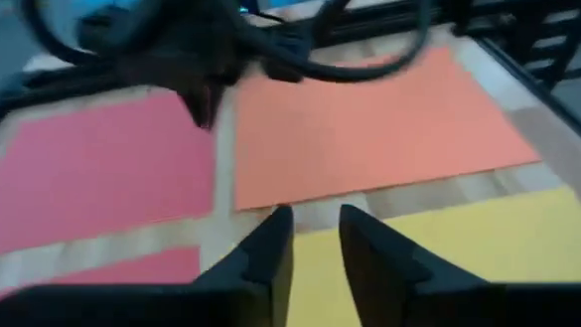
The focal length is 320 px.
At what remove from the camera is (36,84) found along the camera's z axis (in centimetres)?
53.3

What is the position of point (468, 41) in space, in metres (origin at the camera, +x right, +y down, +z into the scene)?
(0.263, -0.181, 0.473)

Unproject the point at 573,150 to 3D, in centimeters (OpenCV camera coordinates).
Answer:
(29.0, -1.3, 32.6)

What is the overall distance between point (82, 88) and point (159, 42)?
41.1 cm

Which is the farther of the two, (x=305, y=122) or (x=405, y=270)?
(x=305, y=122)

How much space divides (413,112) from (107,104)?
1.447 ft

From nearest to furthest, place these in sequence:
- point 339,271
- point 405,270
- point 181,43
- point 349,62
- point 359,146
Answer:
point 405,270 < point 181,43 < point 339,271 < point 359,146 < point 349,62

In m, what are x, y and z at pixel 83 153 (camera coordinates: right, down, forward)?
(-0.271, -0.013, 0.418)

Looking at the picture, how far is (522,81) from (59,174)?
1.955ft

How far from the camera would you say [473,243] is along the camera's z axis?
0.887ft

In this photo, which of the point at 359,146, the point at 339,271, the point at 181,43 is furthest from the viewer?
the point at 359,146

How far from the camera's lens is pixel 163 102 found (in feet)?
1.547

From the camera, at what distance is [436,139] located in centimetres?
35.1

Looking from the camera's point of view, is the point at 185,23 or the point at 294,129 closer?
the point at 185,23

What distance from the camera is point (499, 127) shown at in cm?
35.2

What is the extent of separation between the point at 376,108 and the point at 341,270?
0.212m

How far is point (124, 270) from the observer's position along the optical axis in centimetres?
29.8

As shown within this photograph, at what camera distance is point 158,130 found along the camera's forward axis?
0.429 m

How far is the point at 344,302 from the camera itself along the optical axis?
254mm

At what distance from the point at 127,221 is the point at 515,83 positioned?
19.12 inches

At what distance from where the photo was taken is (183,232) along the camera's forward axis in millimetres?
318

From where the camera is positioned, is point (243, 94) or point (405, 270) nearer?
point (405, 270)

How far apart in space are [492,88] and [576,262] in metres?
0.226
